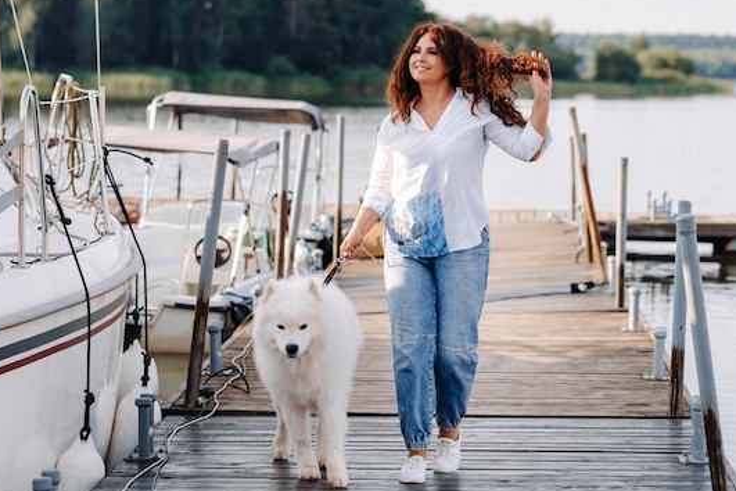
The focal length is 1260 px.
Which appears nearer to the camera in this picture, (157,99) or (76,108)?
(76,108)

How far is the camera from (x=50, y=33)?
79.6 m

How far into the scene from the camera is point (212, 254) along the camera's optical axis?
7.33m

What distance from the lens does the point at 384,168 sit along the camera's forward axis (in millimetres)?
5700

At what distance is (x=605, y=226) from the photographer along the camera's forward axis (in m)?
19.9

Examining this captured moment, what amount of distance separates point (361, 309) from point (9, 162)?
437cm

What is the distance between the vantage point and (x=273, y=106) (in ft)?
54.5

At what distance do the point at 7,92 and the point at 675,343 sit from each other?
180 feet

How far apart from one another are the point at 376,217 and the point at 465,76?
28.9 inches

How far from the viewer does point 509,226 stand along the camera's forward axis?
63.0 ft

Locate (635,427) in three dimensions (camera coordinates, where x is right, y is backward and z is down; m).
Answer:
(1.46, -6.92, 1.00)

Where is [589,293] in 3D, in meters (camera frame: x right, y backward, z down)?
(2.18, -12.42, 0.47)

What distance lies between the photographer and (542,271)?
14.2 metres

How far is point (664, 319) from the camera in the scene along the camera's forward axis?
16.0 meters

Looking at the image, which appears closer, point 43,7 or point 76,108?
point 76,108

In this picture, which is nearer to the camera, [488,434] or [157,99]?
[488,434]

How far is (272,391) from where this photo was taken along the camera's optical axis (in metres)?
5.83

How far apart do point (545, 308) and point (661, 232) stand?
8936mm

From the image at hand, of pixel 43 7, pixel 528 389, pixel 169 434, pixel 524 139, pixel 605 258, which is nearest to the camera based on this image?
pixel 524 139

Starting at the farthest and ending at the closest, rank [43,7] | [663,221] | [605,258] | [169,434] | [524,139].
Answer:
1. [43,7]
2. [663,221]
3. [605,258]
4. [169,434]
5. [524,139]

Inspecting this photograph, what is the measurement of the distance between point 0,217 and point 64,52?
75.3 metres

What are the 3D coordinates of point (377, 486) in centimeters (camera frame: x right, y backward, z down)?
(4, -580, 110)

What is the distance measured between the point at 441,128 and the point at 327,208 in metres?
17.6
